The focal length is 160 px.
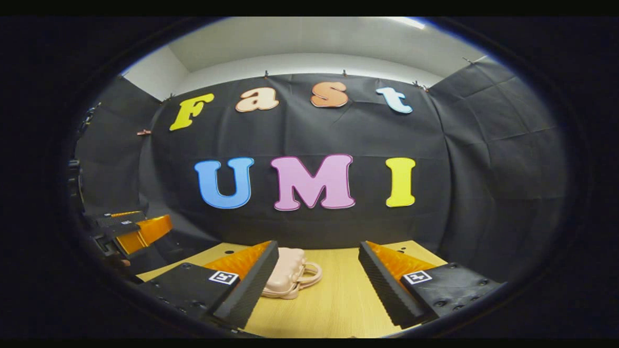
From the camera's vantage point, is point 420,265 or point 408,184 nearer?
point 420,265

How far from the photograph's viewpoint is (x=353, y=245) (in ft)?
2.312

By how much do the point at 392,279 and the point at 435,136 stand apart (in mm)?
973

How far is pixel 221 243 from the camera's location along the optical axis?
0.735 meters

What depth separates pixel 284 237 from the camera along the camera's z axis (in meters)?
0.719

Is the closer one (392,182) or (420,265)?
(420,265)

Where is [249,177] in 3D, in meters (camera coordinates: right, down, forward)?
(-0.286, 0.013, 0.715)

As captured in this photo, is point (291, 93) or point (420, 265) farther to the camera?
point (291, 93)

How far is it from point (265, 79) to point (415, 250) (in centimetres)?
134.4

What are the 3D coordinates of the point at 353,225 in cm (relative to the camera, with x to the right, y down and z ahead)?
(21.0, 27.2, 70.0)

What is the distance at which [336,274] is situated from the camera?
0.475 meters

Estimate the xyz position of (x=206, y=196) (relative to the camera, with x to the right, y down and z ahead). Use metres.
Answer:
(-0.551, 0.117, 0.707)

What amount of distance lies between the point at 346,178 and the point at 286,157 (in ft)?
0.918

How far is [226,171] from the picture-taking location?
2.396ft

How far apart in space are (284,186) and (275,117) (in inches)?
14.93

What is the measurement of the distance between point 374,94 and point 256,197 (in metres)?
0.850

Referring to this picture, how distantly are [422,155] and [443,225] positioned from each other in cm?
54.9

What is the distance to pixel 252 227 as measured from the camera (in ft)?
2.379

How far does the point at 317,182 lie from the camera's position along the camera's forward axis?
27.18 inches

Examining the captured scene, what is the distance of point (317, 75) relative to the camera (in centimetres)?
70.4

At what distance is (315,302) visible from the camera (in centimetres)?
31.5
